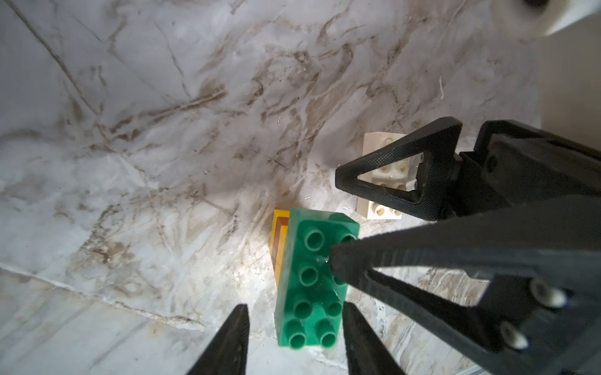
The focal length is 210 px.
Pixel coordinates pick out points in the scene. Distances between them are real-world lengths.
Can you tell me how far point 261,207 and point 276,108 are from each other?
7.2cm

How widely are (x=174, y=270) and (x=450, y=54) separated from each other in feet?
0.921

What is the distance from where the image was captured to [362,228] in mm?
192

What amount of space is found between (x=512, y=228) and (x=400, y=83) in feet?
0.495

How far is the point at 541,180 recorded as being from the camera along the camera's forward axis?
0.251 feet

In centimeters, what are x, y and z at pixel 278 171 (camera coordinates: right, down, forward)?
(-1.5, -1.7, 16.6)

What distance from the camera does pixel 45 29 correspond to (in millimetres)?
122

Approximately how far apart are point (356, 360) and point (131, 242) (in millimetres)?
163

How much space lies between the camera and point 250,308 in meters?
0.183

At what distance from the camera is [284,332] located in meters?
0.103

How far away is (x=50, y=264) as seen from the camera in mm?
145

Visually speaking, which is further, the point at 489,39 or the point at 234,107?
the point at 489,39

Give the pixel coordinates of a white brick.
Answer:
(377, 145)

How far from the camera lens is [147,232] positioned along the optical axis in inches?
6.07

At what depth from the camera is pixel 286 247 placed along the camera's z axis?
0.110m

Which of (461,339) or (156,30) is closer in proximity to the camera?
(461,339)

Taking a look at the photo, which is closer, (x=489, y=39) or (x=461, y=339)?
(x=461, y=339)

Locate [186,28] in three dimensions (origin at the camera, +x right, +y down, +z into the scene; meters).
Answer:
(-0.072, -0.101, 0.137)
